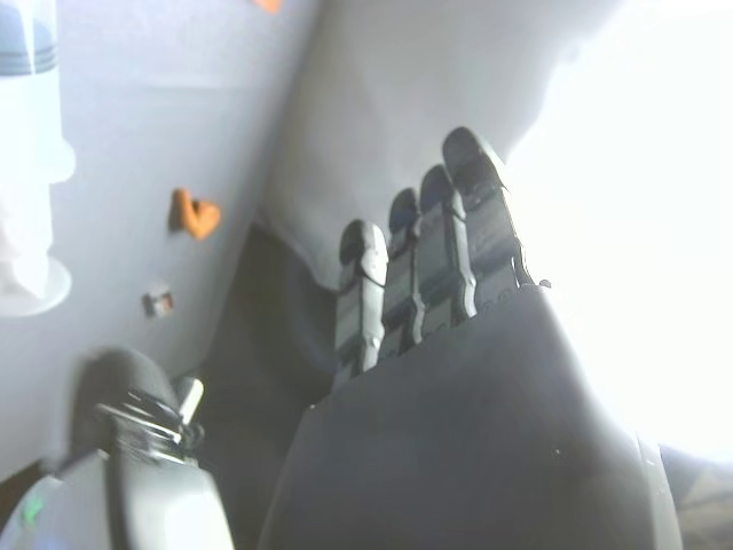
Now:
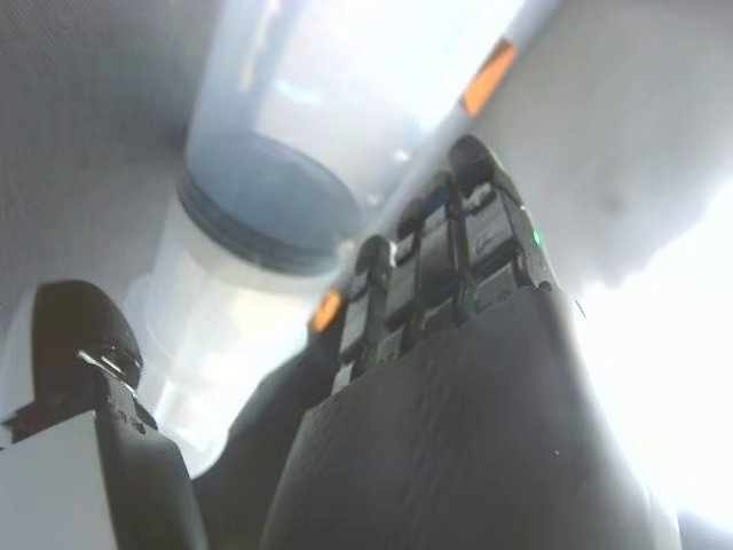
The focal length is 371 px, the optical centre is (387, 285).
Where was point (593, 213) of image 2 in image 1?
[447, 112]
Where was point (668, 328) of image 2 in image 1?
[541, 224]
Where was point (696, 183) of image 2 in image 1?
[530, 68]
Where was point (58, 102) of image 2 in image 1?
out of view
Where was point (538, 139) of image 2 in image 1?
[383, 43]
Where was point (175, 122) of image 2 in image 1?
out of view
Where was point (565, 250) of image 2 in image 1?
[431, 154]
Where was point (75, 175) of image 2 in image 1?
out of view
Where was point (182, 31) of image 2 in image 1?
out of view
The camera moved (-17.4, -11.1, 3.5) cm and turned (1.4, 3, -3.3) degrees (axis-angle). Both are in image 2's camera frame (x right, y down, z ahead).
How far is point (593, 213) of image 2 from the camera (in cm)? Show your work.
Match in image 1: (447, 112)
Lens distortion: small
Corrected for the turn = (447, 112) rotated by (-1.4, -3, 3.3) degrees = (436, 127)
Parallax in x = 436 - 593 = -157 px
Pixels from centre = 436 - 387 = 49 px
Depth = (focal length * move right - pixels from centre * move ahead) / parallax = (371 * (-17.4) - 49 * 3.5) / (-157) = (-6455.4 - 171.5) / (-157) = -6626.9 / (-157) = 42.2 cm
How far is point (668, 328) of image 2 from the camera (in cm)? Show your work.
Match in image 1: (541, 224)
Lens distortion: small
Corrected for the turn = (541, 224) rotated by (-1.4, -3, 3.3) degrees = (521, 243)
Parallax in x = 521 - 668 = -147 px
Pixels from centre = 521 - 387 = 134 px
Depth = (focal length * move right - pixels from centre * move ahead) / parallax = (371 * (-17.4) - 134 * 3.5) / (-147) = (-6455.4 - 469) / (-147) = -6924.4 / (-147) = 47.1 cm
